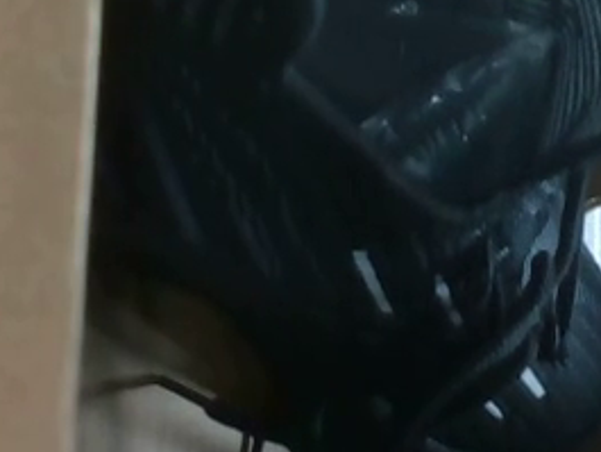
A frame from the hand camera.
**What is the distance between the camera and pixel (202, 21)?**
Somewhere near 17.1 cm.

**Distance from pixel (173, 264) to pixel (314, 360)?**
The distance is about 4.9 cm.

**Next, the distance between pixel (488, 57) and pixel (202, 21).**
roughly 8.8 cm

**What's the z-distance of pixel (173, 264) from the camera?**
Roughly 22.7 cm.

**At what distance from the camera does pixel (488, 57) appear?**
About 24.6 cm from the camera.

